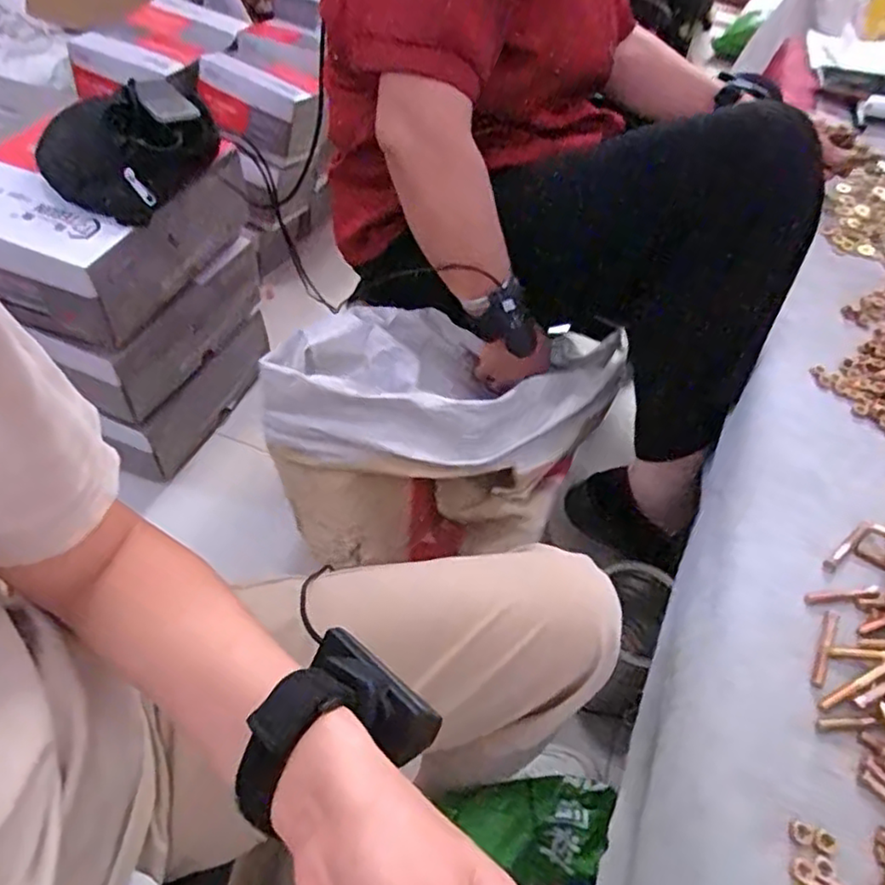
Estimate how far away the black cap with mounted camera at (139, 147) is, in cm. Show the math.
Edge pixels: (50, 186), (212, 118)
True span ≈ 20.9 cm
Span in pixels = √((212 - 50)² + (186 - 118)²) = 176 px
Focal length ≈ 660 px
Distance = focal length · true span / span in pixels = 660 · 20.9 / 176 = 78.4 cm
